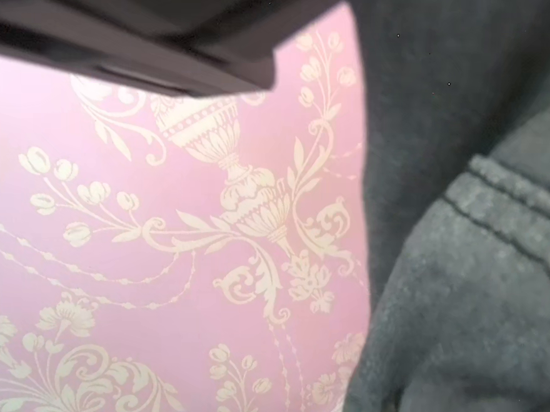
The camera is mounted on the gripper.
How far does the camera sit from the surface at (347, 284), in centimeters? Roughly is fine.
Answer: 59
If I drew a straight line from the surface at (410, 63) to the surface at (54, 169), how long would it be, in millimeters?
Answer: 479
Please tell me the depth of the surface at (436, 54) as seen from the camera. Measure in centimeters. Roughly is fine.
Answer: 6
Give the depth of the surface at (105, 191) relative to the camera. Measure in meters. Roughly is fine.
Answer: 0.50
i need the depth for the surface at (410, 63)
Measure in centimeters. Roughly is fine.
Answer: 6
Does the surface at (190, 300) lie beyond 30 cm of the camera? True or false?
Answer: True
